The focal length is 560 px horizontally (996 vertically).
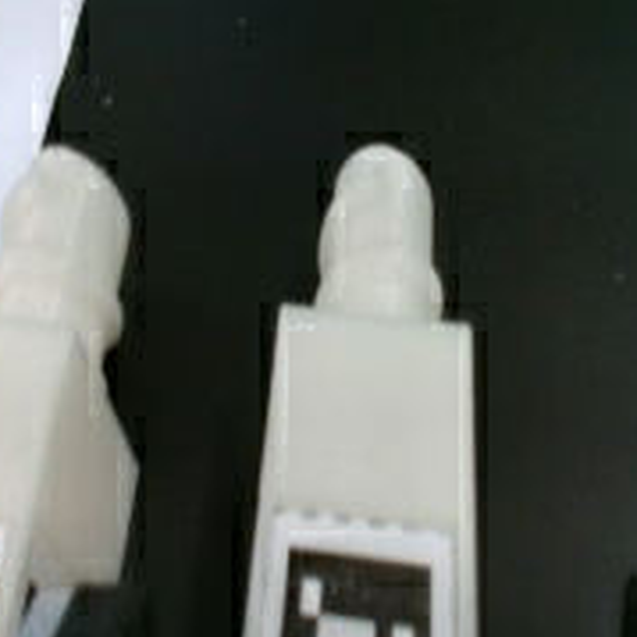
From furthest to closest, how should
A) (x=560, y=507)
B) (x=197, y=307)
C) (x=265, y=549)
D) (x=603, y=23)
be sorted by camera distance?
1. (x=603, y=23)
2. (x=197, y=307)
3. (x=560, y=507)
4. (x=265, y=549)

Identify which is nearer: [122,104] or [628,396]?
[628,396]

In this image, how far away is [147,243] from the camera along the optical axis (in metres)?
0.134

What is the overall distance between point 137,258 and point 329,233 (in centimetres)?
5.0

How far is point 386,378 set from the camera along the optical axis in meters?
0.087

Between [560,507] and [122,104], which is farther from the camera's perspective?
[122,104]

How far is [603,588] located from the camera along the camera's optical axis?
0.332ft

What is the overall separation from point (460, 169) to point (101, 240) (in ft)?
0.266

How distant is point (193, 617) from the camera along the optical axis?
0.105 metres

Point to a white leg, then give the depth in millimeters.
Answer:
(368, 467), 82 millimeters

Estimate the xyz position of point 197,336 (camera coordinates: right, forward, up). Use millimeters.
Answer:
(-26, 125, -2)

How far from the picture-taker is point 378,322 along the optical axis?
0.091 meters

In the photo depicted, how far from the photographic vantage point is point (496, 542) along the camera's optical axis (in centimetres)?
10.5

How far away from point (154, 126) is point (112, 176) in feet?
0.042

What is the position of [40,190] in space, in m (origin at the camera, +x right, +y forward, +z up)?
(-0.052, 0.110, 0.014)

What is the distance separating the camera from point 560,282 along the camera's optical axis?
123 mm

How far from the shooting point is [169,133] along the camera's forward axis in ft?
0.477

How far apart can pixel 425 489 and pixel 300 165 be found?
7.1 centimetres
